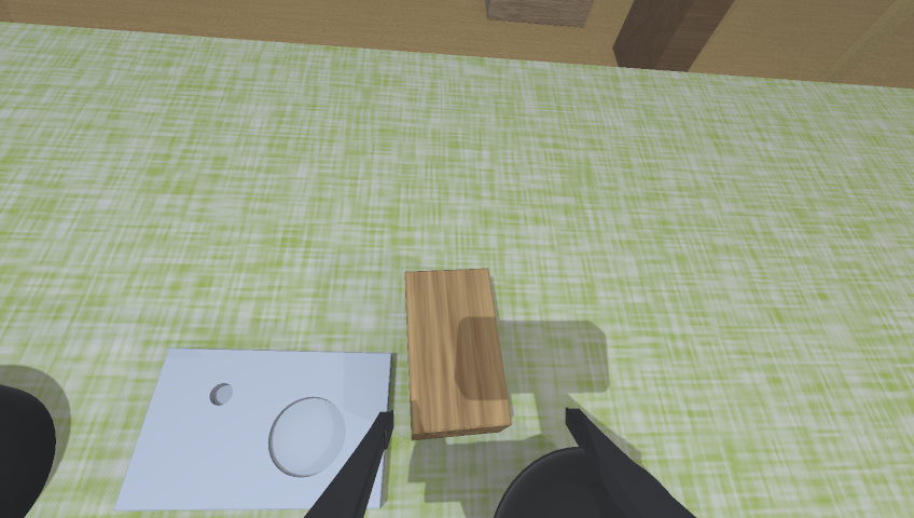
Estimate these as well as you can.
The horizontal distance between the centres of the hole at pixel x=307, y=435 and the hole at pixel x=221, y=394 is 49 millimeters.
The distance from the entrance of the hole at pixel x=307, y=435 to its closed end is 4 millimeters.
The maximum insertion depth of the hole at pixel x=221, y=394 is 5 millimeters.
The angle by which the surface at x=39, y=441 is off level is 90 deg.
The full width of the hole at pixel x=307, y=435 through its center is 37 millimeters.
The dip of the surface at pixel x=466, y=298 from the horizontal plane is 0 deg.
